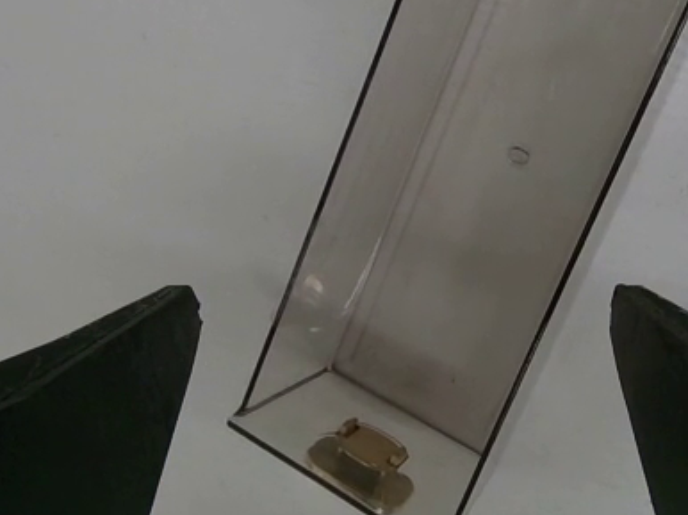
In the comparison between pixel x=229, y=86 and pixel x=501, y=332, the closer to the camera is pixel x=501, y=332.
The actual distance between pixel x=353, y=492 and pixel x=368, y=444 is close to one inch.
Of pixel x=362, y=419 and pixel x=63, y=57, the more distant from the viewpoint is pixel x=63, y=57.
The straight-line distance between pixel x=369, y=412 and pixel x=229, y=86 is six inches.
